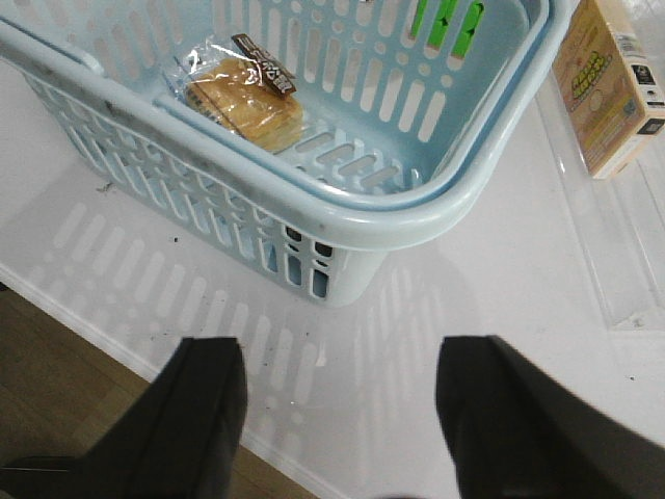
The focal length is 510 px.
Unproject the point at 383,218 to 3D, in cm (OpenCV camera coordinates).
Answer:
(2.2, -0.8, 20.7)

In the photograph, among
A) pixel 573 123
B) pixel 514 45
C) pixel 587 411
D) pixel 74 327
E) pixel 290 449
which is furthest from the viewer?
pixel 573 123

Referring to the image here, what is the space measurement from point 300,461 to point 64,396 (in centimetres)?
91.2

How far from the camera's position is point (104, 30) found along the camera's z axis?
389 mm

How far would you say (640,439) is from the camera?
0.074 metres

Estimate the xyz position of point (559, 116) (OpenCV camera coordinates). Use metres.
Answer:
(0.224, -0.117, 0.501)

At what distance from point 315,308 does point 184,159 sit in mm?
186

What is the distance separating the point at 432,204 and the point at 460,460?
0.129 meters

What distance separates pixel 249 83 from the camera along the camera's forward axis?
1.338 feet

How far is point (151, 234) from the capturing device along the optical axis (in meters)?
0.401

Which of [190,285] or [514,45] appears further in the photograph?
[190,285]

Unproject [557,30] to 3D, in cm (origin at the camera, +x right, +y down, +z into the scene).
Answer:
(12.2, -11.1, 27.7)

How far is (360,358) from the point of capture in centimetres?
37.1

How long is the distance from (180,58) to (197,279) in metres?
0.209

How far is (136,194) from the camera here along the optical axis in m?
0.397

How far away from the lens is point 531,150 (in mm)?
480

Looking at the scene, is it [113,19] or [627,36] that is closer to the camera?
[113,19]

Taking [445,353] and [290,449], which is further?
[290,449]

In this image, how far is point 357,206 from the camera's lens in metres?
0.208

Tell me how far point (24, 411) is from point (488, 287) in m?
1.021

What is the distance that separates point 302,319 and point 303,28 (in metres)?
0.234

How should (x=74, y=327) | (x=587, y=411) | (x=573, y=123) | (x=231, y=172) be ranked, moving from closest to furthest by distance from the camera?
(x=587, y=411) → (x=231, y=172) → (x=74, y=327) → (x=573, y=123)

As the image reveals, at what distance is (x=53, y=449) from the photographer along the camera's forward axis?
101.1 centimetres
